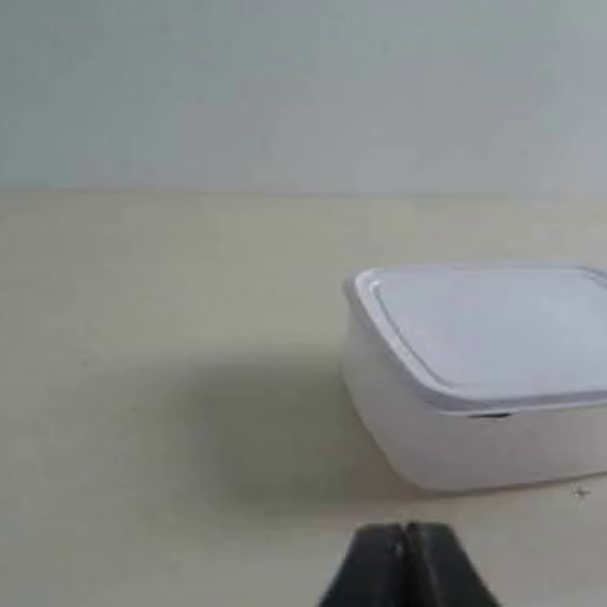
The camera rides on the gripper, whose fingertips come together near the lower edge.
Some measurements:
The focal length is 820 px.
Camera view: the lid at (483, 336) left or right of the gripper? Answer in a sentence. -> Relative to my fingers, the lid at (483, 336) is on my right.
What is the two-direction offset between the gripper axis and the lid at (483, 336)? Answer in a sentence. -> To center the lid at (483, 336) on the tool axis, the gripper moves 44 millimetres to the right and 64 millimetres down.
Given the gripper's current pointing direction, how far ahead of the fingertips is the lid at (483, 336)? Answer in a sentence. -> Projected onto the approach axis, the distance from the fingertips to the lid at (483, 336) comes to 306 millimetres.
